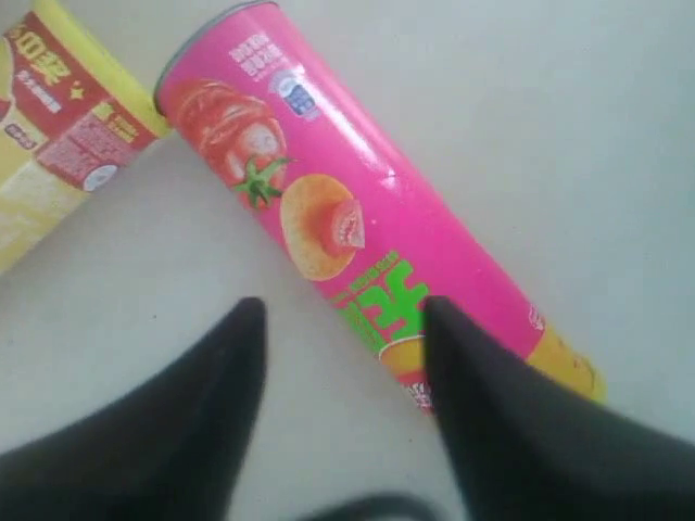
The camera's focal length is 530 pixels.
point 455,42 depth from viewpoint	275 millimetres.
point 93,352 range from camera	264 millimetres.
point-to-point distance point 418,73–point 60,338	221 millimetres.
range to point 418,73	272 millimetres.
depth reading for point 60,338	264 millimetres.
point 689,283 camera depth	278 millimetres.
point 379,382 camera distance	271 millimetres.
